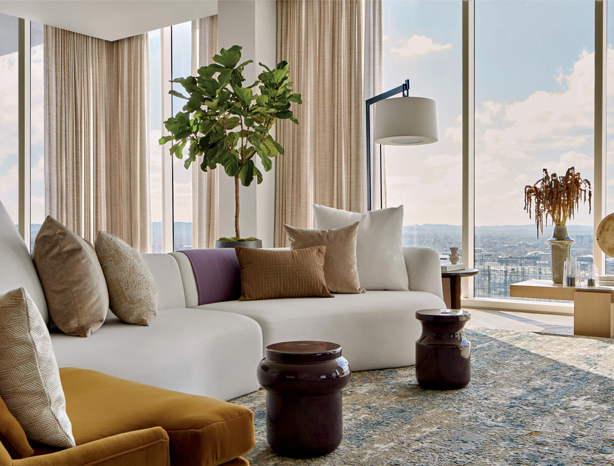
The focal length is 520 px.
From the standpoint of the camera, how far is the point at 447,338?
7.51 feet

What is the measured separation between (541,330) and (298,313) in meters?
2.32

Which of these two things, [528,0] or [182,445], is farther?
[528,0]

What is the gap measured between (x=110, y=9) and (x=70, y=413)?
5.80 m

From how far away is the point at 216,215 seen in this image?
608 centimetres

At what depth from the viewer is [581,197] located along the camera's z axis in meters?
4.58

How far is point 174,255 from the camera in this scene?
9.27ft

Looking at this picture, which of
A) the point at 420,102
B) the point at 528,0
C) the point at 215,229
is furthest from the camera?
the point at 215,229

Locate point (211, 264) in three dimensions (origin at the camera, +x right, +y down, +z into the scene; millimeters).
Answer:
(-535, 175, 2904)

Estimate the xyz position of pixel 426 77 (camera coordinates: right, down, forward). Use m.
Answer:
(1.22, -1.58, 5.30)

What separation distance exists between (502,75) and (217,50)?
125 inches

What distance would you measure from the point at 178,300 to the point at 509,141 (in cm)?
367

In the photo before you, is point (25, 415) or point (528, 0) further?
point (528, 0)

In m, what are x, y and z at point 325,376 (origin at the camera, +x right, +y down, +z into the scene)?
(0.06, 0.46, 1.65)

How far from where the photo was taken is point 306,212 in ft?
18.6

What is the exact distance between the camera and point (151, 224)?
22.1ft

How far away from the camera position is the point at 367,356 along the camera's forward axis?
268 cm

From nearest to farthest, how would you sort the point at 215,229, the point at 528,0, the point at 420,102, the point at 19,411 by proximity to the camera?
the point at 19,411, the point at 420,102, the point at 528,0, the point at 215,229

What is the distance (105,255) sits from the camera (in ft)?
7.10

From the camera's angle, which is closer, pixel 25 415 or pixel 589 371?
pixel 25 415

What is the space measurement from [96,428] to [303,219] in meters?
4.61

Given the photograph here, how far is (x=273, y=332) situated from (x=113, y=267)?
2.51ft

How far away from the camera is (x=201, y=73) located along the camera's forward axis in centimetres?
375
